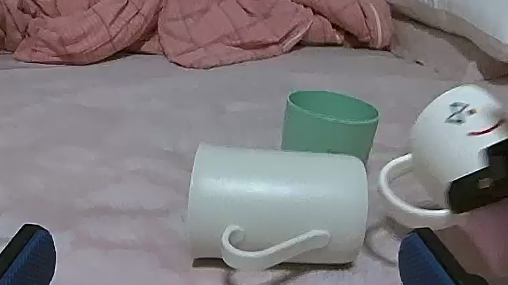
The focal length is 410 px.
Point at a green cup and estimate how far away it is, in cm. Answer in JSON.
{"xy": [328, 128], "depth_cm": 34.0}
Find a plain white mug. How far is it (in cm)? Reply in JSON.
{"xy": [275, 211], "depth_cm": 23.7}
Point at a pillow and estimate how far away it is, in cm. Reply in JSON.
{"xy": [484, 12], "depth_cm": 82.5}
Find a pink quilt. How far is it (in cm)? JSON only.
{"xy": [106, 12], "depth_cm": 96.6}
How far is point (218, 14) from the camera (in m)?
1.074
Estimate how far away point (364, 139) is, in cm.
34.8
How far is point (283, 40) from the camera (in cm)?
109.8
